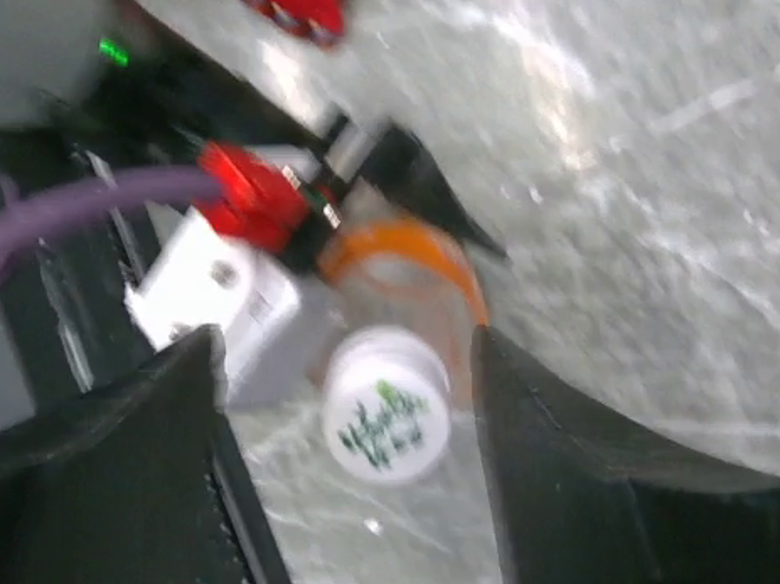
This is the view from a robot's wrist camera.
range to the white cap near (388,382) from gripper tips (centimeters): 1.3
